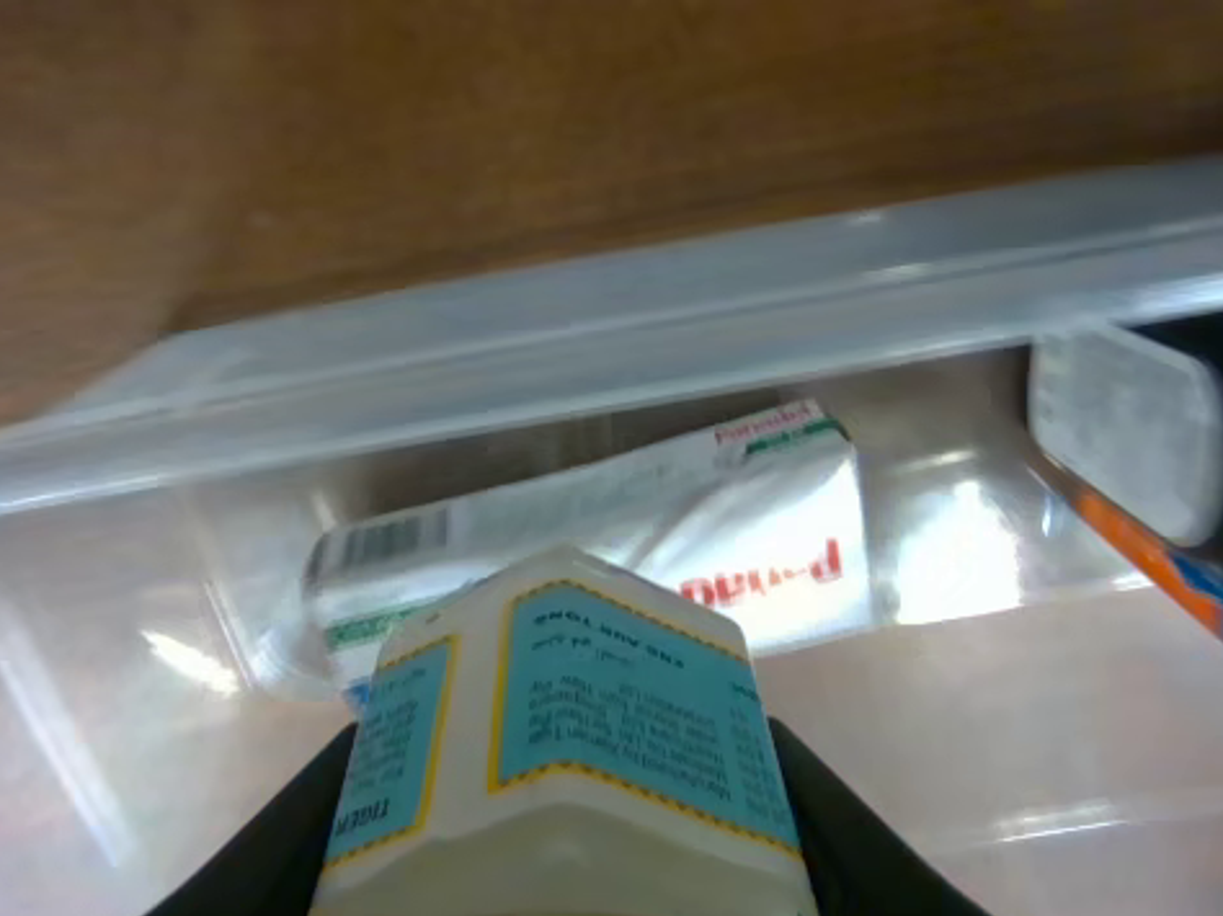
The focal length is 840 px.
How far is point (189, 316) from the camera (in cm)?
19.0
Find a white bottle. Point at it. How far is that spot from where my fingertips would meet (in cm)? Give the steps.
Where the fingertips would meet: pixel (564, 763), depth ≈ 9.5 cm
White bottle: pixel (561, 796), depth ≈ 6.6 cm
Ahead = object depth - fingertip depth = 6.6 - 9.5 = -2.9 cm
Right of the fingertips ≈ 0.0 cm
Down from the fingertips ≈ -0.8 cm
Distance = √(ahead² + right² + down²) = √((-2.9)² + 0.0² + (-0.8)²) = 3.0 cm
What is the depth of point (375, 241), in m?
0.185
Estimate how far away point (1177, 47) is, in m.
0.174
